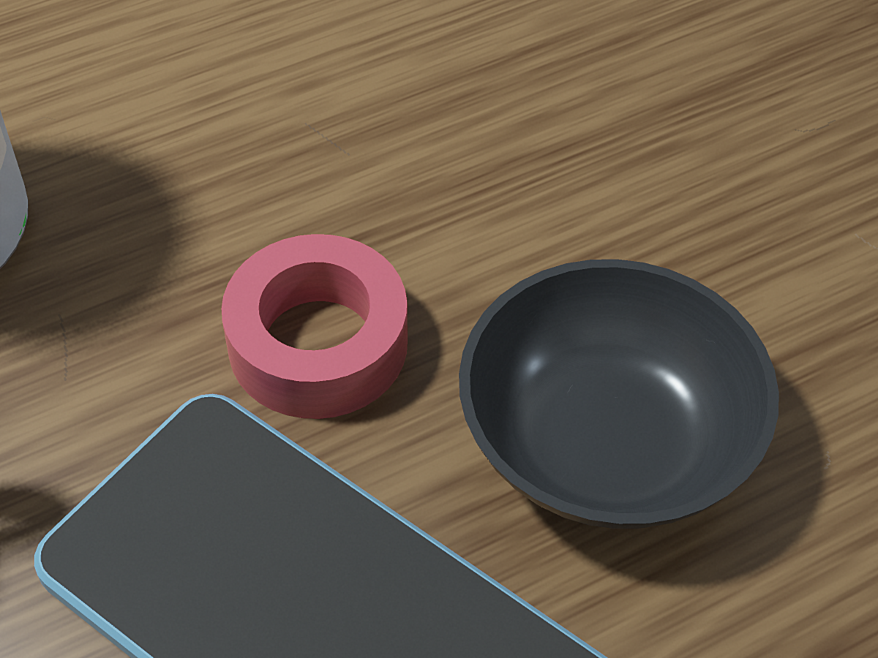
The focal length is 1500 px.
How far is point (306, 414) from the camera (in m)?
0.429
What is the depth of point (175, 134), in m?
0.496
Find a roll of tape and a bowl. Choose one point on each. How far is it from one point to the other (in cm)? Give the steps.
Roll of tape: pixel (304, 281), depth ≈ 44.7 cm
Bowl: pixel (618, 392), depth ≈ 43.1 cm
Difference in the image plane ≈ 9.7 cm
Depth difference = 44.7 - 43.1 = 1.6 cm
Straight-line distance = sqrt(difference in the image plane^2 + depth difference^2) = sqrt(9.7^2 + 1.6^2) = 9.8 cm
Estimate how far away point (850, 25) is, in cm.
53.0
